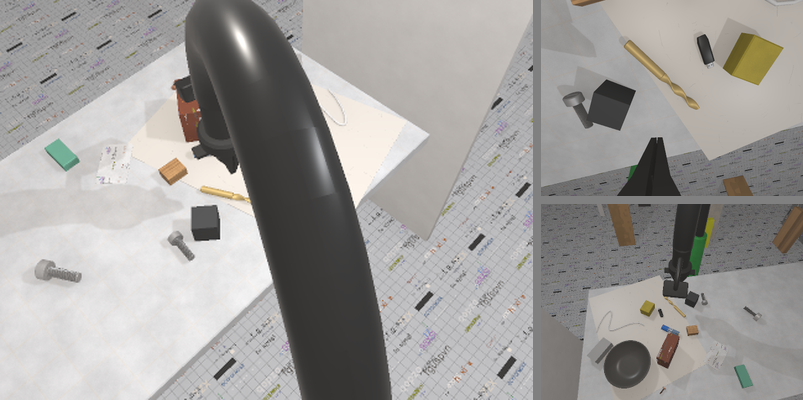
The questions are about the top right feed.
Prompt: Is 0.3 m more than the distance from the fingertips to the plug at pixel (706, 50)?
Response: yes

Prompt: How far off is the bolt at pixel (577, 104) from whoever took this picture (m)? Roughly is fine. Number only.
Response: 0.19

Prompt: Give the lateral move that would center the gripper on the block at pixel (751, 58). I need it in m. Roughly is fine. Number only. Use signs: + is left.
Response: -0.10

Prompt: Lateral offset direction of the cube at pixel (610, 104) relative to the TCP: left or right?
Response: left

